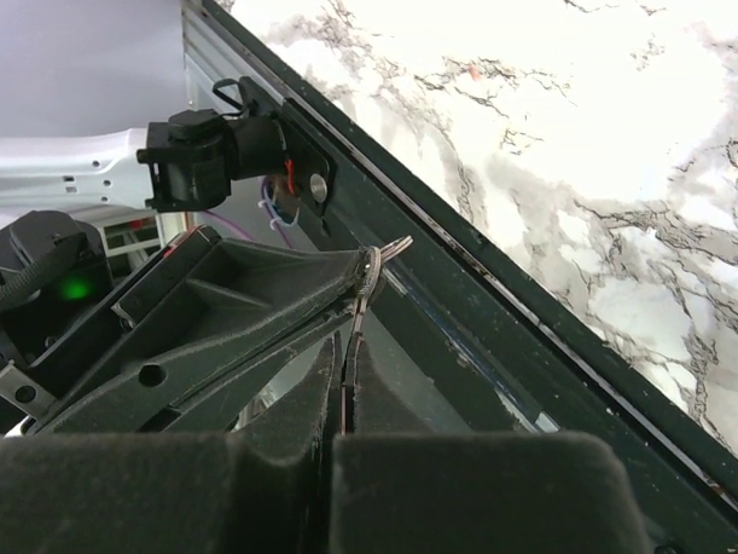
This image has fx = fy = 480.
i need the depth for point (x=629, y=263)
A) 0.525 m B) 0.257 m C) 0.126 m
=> B)
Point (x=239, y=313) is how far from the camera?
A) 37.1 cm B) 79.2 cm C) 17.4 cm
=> C)
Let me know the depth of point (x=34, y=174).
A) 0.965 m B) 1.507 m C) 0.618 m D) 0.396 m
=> D)
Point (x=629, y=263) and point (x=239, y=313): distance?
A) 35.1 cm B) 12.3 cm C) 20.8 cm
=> C)
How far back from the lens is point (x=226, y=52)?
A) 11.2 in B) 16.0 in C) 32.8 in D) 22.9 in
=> D)
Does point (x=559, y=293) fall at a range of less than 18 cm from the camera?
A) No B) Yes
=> A)
